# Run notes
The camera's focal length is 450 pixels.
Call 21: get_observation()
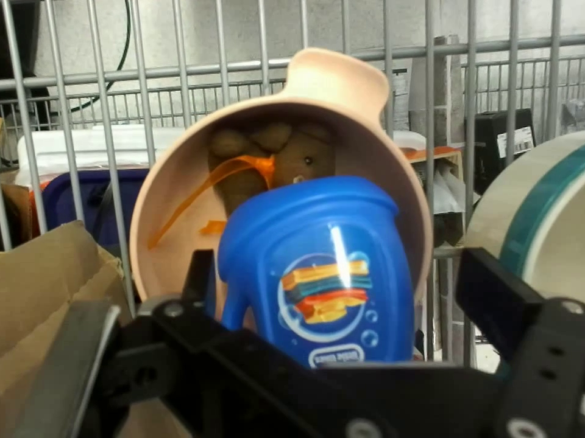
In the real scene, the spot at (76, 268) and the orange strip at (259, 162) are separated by 9.3 centimetres, point to point.
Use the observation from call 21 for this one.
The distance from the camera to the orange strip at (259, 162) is 18.6 centimetres.
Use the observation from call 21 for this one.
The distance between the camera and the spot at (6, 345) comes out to 13.4 centimetres.
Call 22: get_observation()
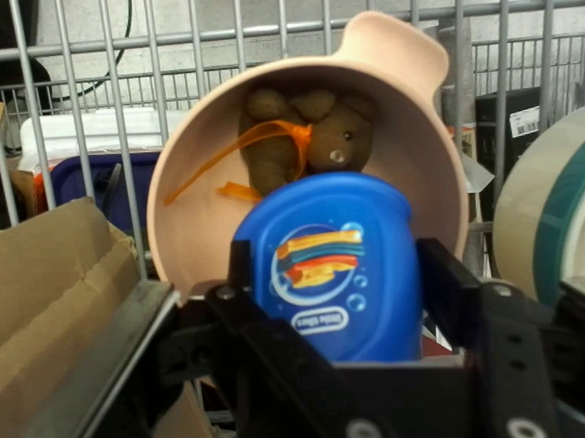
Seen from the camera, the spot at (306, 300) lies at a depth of 14.3 centimetres.
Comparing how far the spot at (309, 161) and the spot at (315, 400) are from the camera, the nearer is the spot at (315, 400).
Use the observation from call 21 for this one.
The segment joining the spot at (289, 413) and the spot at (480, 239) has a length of 16.6 centimetres.
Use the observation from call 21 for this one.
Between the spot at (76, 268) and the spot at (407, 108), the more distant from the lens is the spot at (407, 108).
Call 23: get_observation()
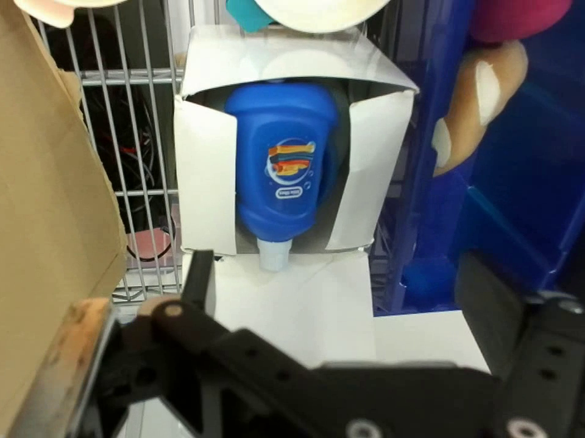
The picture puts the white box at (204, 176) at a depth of 28.1 centimetres.
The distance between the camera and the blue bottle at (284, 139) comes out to 26.7 centimetres.
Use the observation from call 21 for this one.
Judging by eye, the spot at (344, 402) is 7.5 centimetres from the camera.
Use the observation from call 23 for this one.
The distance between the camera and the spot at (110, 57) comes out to 37.3 centimetres.
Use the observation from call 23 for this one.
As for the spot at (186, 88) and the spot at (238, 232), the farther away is the spot at (238, 232).
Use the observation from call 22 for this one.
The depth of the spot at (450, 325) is 14.2 centimetres.
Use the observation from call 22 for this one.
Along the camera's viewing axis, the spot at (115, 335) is 10.0 centimetres out.
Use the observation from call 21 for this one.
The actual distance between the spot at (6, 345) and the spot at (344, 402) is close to 11.4 centimetres.
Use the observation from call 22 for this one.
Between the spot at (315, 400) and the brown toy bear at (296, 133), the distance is 11.6 centimetres.
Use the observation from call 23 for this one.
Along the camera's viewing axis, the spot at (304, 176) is 28.2 centimetres out.
